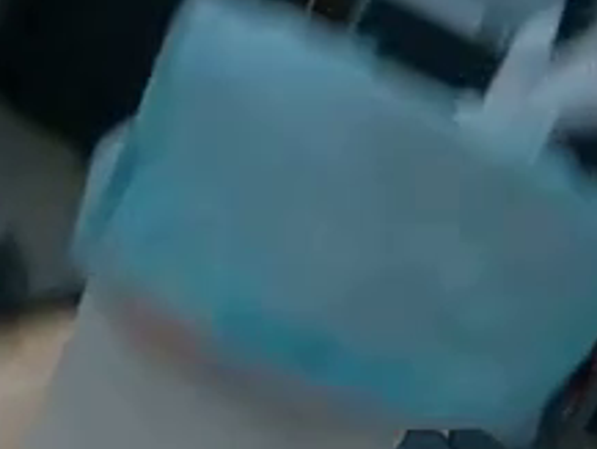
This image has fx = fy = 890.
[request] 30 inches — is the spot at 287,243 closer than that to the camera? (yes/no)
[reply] yes
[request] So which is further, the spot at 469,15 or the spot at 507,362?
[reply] the spot at 469,15
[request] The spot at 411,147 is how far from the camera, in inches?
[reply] 13.5 inches
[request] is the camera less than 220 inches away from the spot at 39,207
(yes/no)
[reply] yes
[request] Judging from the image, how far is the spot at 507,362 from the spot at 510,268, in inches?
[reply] 1.8 inches
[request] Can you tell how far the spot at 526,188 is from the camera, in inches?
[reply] 13.6 inches
